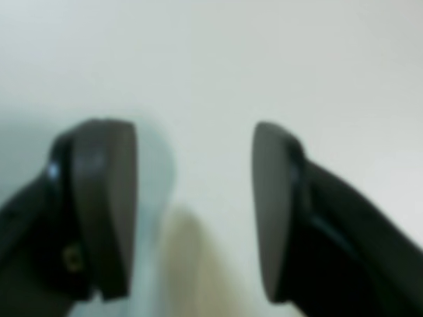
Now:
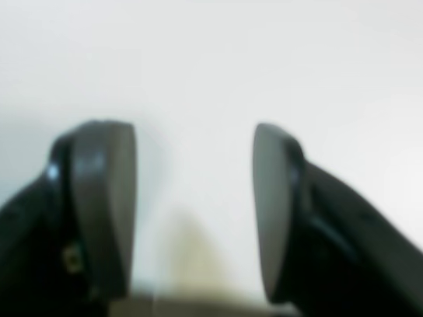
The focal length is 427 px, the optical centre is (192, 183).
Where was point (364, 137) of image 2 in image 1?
hidden
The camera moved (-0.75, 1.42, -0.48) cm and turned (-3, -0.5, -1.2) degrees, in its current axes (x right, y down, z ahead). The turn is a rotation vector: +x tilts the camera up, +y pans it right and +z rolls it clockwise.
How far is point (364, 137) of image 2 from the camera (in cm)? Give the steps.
Match in image 1: hidden, so can't triangulate
Estimated depth ≈ 15.5 cm
